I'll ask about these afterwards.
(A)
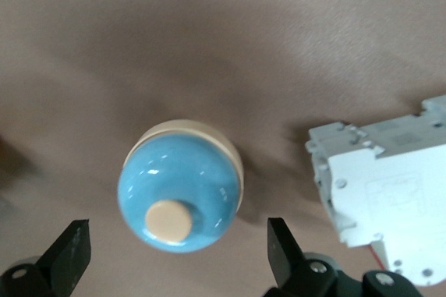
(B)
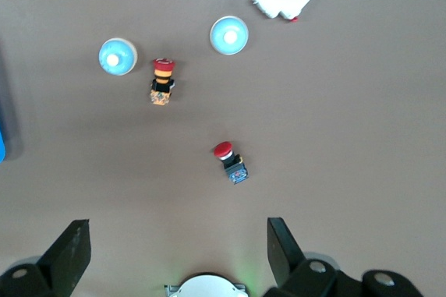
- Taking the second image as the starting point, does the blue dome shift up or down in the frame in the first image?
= down
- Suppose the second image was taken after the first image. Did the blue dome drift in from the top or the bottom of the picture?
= the bottom
